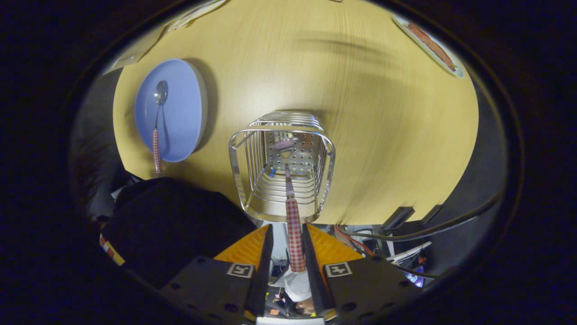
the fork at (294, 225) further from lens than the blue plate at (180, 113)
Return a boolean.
False
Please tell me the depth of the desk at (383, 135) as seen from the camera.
Close to 18.2 centimetres.
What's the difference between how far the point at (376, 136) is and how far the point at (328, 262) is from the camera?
Looks like 10.9 centimetres.
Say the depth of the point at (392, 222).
Approximately 26.6 centimetres.
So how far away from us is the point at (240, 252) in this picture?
It's about 8.3 centimetres away.
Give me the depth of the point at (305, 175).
Somewhere near 22.3 centimetres.
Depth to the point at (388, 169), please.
About 21.1 centimetres from the camera.
